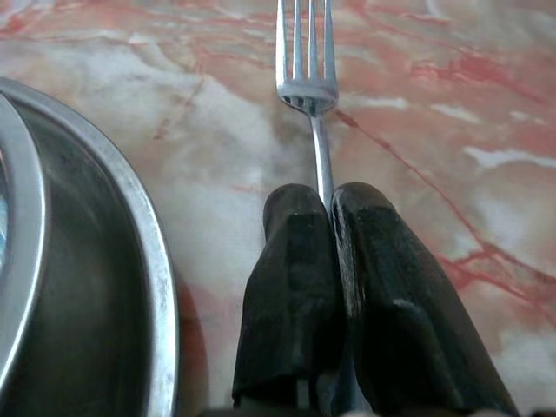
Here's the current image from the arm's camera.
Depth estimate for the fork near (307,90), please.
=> Its depth is about 0.15m.
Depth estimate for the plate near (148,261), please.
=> Its depth is about 0.08m.
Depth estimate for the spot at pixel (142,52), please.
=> Its depth is about 0.17m.
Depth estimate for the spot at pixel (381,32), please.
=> Its depth is about 0.20m.
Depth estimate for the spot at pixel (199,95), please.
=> Its depth is about 0.16m.
